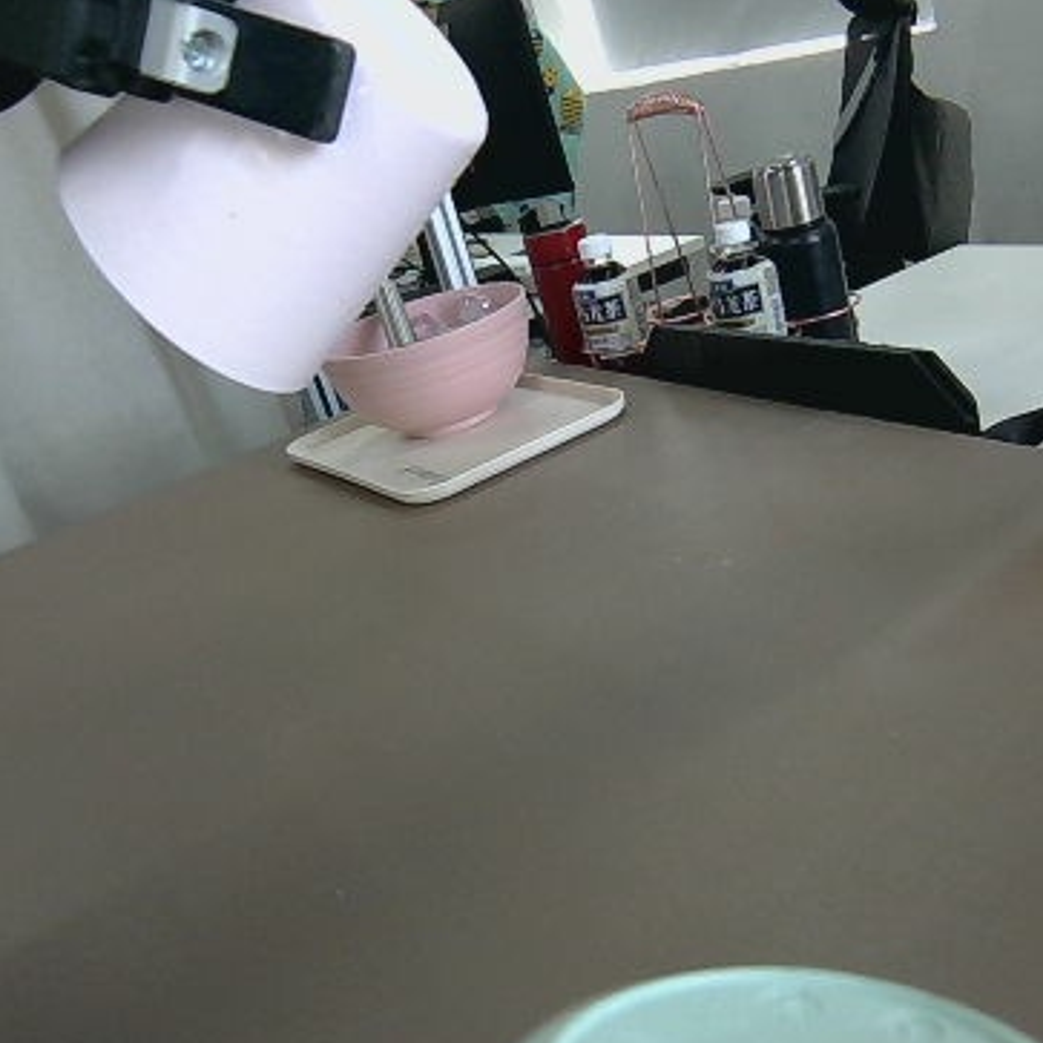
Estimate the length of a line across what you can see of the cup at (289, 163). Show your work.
Real span ~ 10.8 cm
Opposite edges: (140, 313), (429, 24)
Span in the image = sqrt((429 - 140)**2 + (313 - 24)**2) = 409 px
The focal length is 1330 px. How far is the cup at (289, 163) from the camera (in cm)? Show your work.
Depth = focal length * real span / span in the image = 1330 * 10.8 / 409 = 35.1 cm
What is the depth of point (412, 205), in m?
0.362
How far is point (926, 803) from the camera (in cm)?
53.5
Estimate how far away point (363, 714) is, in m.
0.739
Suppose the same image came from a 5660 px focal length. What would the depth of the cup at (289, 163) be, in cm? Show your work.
Depth = focal length * real span / span in the image = 5660 * 10.8 / 409 = 149.5 cm
